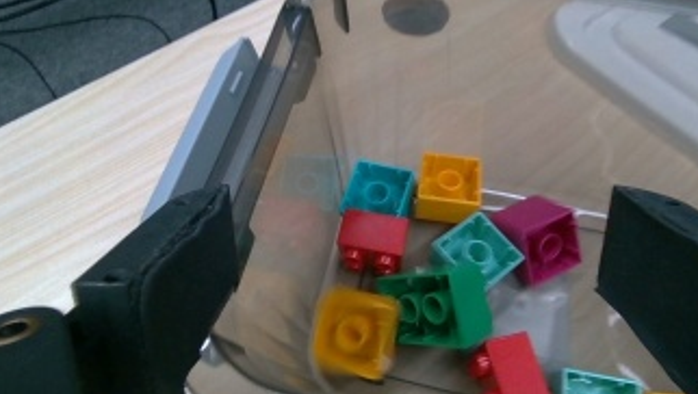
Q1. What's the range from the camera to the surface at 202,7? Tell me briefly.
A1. Close to 1286 millimetres.

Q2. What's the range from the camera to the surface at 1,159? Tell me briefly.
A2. Close to 300 millimetres.

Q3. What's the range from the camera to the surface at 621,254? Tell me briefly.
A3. Close to 87 millimetres.

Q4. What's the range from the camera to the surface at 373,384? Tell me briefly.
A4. Close to 223 millimetres.

